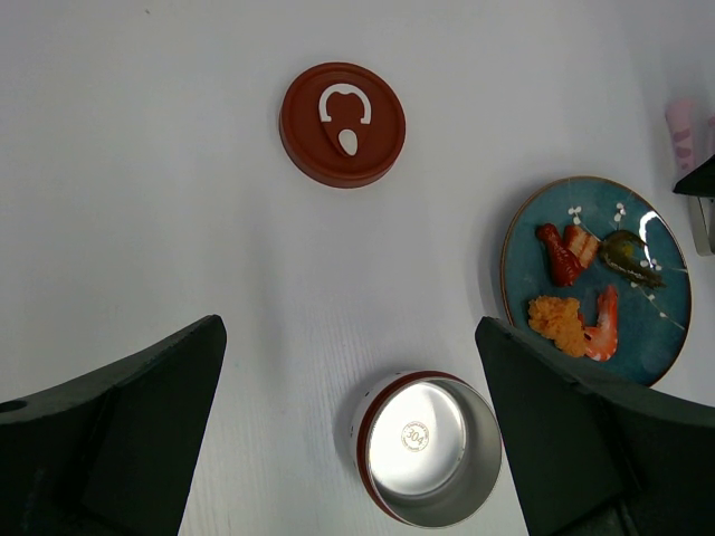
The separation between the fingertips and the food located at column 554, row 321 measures 28.7 cm.
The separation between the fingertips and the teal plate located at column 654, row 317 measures 41.6 cm.
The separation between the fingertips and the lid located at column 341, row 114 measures 28.7 cm.
